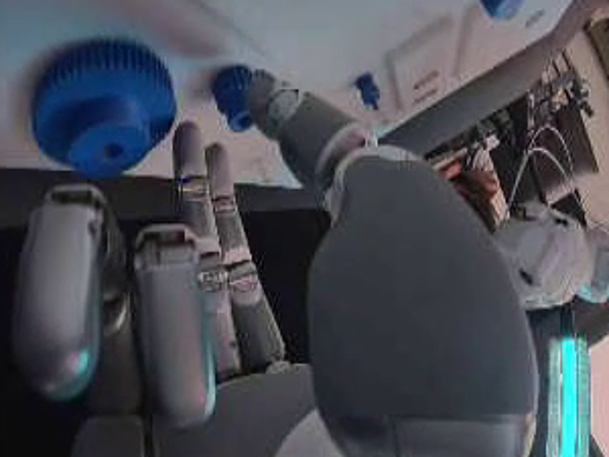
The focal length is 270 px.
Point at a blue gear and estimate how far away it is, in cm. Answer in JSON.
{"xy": [104, 102], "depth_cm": 8.0}
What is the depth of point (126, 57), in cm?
7.9
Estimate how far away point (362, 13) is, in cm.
11.6
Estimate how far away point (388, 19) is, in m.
0.127
